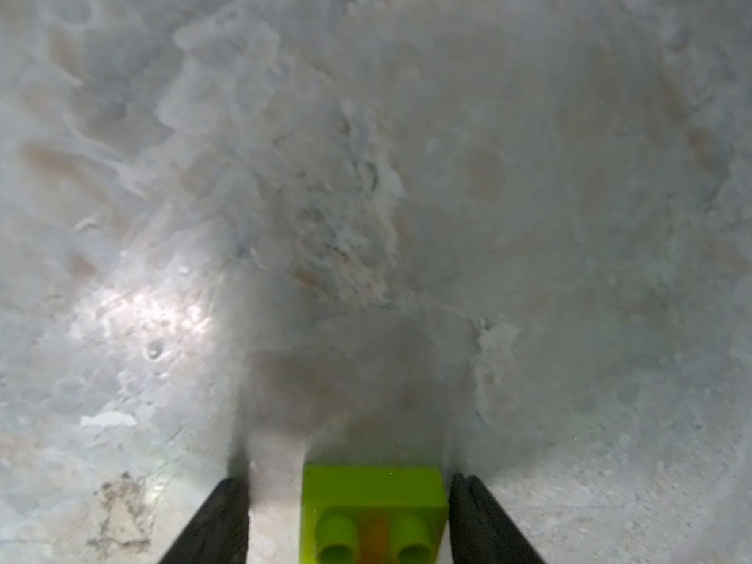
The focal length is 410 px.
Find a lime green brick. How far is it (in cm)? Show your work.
Location: (372, 510)
Edges: (301, 540), (439, 543)
Size in pixels = sqrt((439 - 301)**2 + (543 - 540)**2) = 138 px
True size ~ 2.9 cm
Distance = focal length * true size / size in pixels = 410 * 2.9 / 138 = 8.6 cm
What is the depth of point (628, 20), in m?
0.062
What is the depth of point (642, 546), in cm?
11.0
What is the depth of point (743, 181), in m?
0.073
